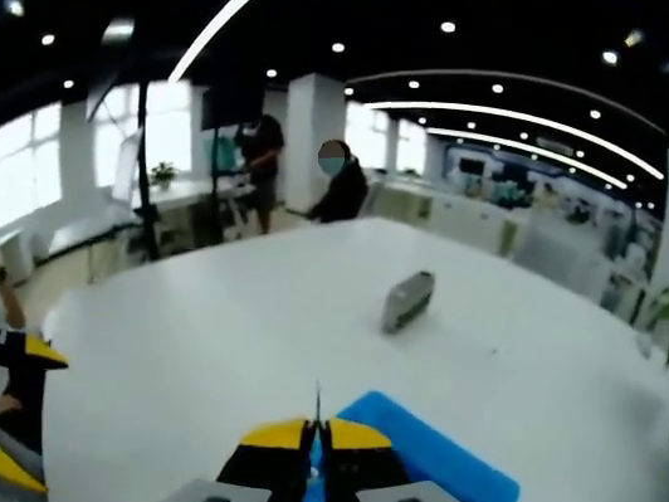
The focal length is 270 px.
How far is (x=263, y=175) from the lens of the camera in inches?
88.40

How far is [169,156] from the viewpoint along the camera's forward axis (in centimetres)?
348.3

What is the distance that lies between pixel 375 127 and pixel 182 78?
3.724 meters

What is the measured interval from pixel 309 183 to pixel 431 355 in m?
3.644

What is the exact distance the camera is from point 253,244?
727 mm

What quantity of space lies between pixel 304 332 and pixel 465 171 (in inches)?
196.77

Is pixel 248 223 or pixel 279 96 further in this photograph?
pixel 279 96

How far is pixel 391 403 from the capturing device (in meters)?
0.198

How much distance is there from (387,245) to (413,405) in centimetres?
56.6

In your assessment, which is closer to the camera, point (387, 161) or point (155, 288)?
point (155, 288)

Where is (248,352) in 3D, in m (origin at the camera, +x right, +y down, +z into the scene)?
(-0.113, 0.132, 0.321)

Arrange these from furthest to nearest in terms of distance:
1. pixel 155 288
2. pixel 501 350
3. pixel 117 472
pixel 155 288
pixel 501 350
pixel 117 472

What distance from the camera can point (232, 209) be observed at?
218.1 centimetres

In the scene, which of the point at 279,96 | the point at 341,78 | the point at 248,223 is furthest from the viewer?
the point at 279,96

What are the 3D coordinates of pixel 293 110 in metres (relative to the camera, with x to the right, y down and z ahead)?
(-0.566, -2.152, 3.631)

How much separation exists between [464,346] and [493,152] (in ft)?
18.422

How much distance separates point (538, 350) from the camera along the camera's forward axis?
346 mm

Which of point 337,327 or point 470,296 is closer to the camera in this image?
point 337,327

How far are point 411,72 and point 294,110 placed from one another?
5.882 feet

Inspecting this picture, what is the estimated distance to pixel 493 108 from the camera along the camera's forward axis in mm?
3221

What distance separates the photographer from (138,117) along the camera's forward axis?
0.596 m

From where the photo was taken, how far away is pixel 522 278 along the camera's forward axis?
0.653 meters

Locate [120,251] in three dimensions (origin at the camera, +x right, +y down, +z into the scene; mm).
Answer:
(-1497, -59, 1452)
